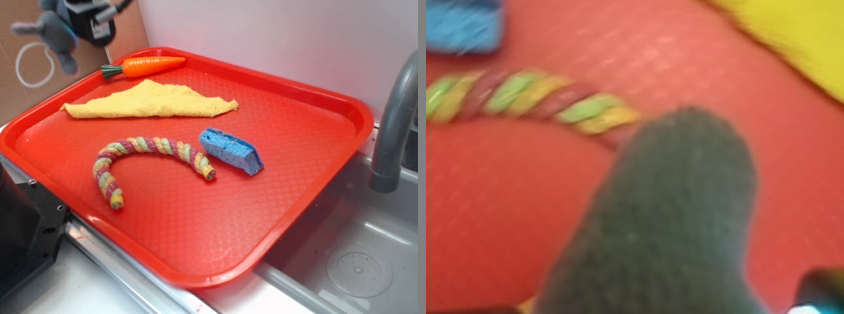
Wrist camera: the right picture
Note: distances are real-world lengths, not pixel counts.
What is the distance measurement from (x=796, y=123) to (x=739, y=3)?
0.185 feet

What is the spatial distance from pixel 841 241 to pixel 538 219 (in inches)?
5.22

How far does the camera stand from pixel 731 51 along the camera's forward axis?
215 mm

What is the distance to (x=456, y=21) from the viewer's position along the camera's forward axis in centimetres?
18.6

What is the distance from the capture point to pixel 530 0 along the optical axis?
210 millimetres

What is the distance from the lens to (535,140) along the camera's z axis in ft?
0.70

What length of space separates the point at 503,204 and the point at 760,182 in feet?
0.36

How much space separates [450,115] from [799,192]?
5.87 inches

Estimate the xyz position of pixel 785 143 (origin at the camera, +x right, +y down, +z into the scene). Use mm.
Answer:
(65, -6, 218)

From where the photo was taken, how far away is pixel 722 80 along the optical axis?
215mm

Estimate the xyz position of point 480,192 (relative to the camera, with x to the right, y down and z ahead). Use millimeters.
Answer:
(-63, 14, 214)

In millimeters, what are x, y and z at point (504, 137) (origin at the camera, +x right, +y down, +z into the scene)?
(-53, -8, 213)

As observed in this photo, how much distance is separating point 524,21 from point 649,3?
0.05 metres

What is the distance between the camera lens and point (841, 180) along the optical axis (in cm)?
22.0

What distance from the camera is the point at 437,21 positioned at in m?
0.19

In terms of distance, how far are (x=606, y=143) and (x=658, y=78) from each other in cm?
3.5

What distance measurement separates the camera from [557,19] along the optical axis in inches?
8.29

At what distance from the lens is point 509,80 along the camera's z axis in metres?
0.20
